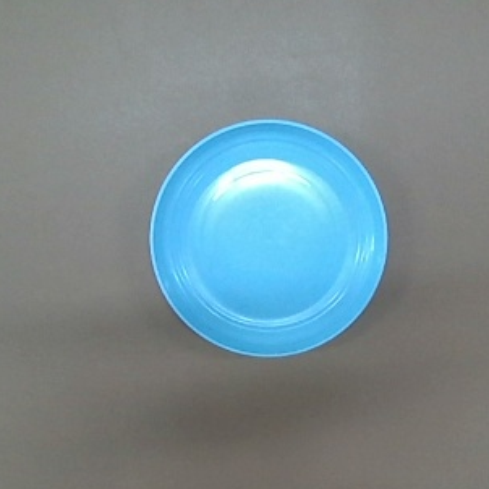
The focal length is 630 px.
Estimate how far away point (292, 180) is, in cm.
53.0
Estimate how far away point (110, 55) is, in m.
0.509
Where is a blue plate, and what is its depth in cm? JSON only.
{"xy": [271, 237], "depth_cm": 54.0}
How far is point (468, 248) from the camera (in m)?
0.557
